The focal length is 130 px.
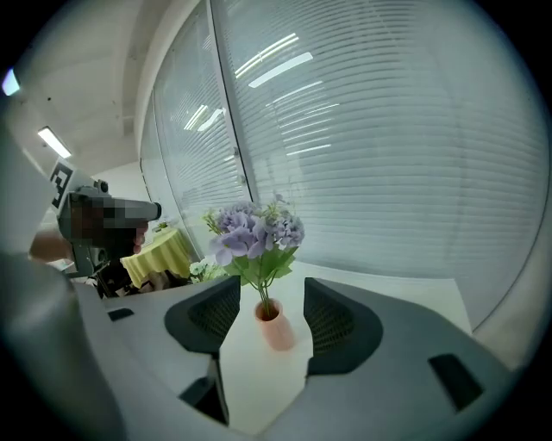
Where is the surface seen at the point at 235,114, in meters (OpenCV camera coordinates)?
(-0.145, -0.375, 0.389)

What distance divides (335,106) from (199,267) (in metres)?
0.619

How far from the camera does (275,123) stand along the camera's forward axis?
1.111 ft

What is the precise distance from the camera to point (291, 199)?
0.415m

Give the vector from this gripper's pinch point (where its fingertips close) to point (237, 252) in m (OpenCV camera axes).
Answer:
(-0.028, -0.020, 0.009)

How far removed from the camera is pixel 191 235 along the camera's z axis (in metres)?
1.224

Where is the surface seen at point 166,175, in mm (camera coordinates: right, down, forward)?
(-1077, -415, 1034)

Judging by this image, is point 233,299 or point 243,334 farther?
point 243,334

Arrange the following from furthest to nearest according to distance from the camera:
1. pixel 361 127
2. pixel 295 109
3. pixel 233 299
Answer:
pixel 295 109, pixel 361 127, pixel 233 299

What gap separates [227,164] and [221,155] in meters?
0.052

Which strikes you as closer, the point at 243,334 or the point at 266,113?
the point at 243,334

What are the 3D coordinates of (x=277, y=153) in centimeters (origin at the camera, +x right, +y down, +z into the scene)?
(0.7, -19.6, 37.8)

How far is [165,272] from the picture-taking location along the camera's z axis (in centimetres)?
139.0

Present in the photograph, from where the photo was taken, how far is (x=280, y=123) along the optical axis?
330 millimetres

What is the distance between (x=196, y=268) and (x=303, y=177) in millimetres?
467

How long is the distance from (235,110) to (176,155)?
0.683 m

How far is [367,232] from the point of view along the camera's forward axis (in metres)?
0.310

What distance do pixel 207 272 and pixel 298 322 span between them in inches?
12.74

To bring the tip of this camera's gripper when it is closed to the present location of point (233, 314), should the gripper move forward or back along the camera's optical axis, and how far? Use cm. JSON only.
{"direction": "back", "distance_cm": 2.1}

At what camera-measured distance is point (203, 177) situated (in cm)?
63.4

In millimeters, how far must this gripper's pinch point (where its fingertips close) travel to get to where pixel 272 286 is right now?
319

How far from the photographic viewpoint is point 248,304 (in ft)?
1.073

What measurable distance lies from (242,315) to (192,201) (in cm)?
84.0

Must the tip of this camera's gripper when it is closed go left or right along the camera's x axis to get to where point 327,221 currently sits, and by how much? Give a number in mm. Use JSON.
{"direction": "right", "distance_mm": 162}

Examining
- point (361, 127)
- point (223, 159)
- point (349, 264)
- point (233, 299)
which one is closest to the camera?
point (233, 299)

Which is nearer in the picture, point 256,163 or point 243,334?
point 243,334

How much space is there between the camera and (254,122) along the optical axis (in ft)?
1.223
